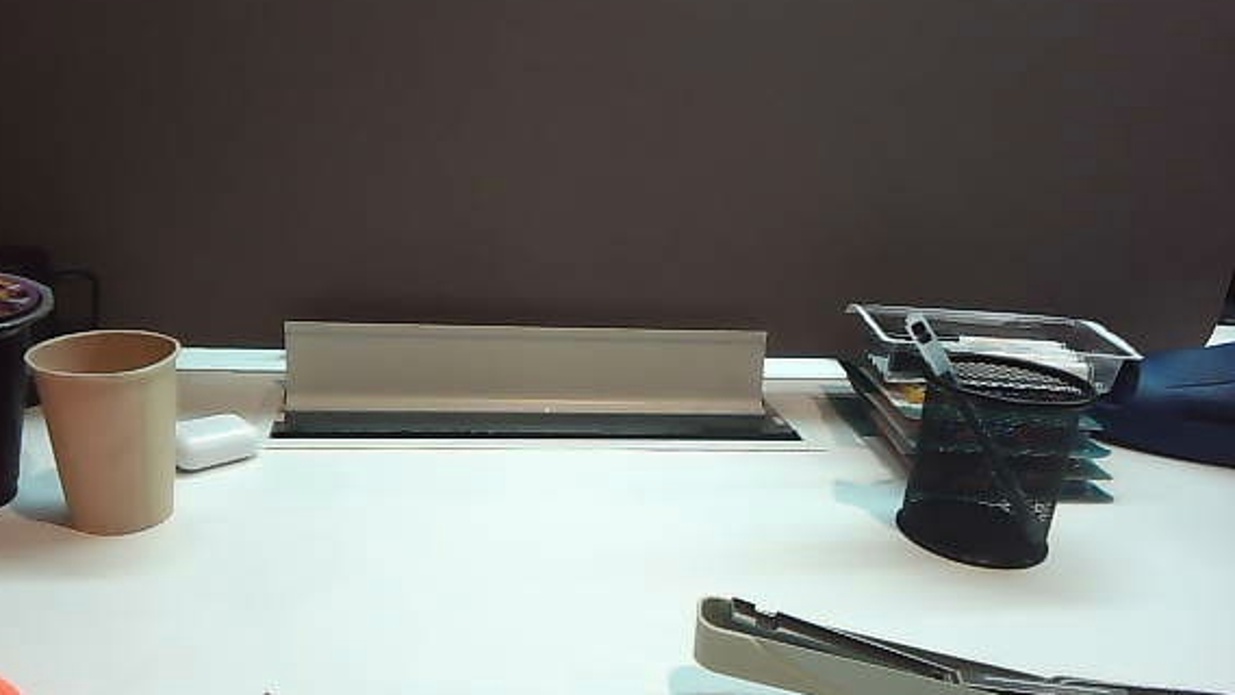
Before I go further, how long is the paper cup @ (x=109, y=396)?
109 millimeters
How far does the paper cup @ (x=109, y=396) lie from the point of view of this shot?
485 millimeters
